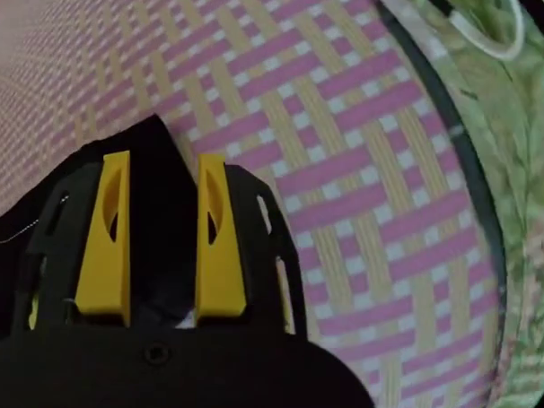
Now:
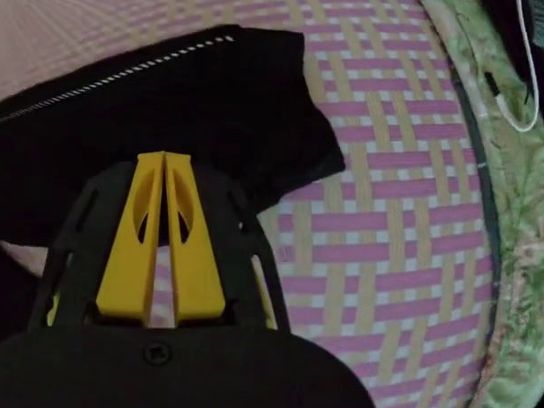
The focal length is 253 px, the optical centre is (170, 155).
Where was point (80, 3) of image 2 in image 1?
[19, 83]
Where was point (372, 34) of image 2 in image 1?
[257, 11]
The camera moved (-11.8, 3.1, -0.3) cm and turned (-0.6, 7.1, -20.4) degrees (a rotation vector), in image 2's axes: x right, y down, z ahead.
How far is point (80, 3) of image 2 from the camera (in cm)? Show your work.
In image 1: (19, 83)
Lens distortion: too large to triangulate
Estimated depth ~ 41.7 cm
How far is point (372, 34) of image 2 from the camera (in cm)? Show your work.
In image 1: (257, 11)
Lens distortion: too large to triangulate
Estimated depth ~ 18.5 cm
